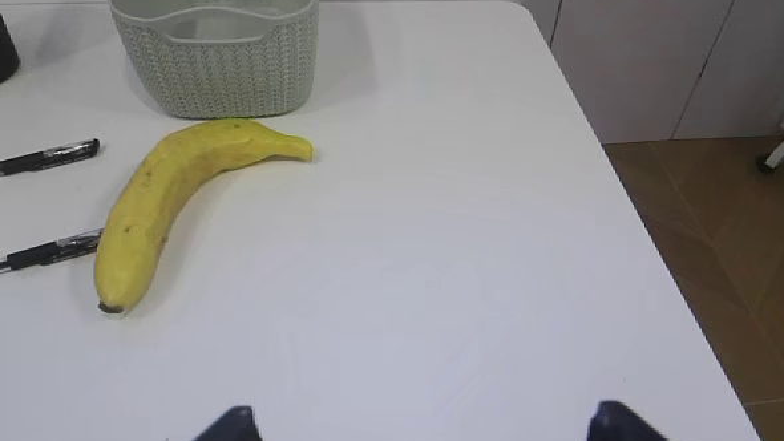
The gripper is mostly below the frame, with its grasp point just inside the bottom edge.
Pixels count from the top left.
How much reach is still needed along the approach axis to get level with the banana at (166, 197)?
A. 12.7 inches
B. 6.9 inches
A.
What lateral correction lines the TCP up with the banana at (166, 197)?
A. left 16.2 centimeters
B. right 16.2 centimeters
A.
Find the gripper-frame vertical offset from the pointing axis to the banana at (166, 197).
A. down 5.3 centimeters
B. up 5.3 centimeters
A.
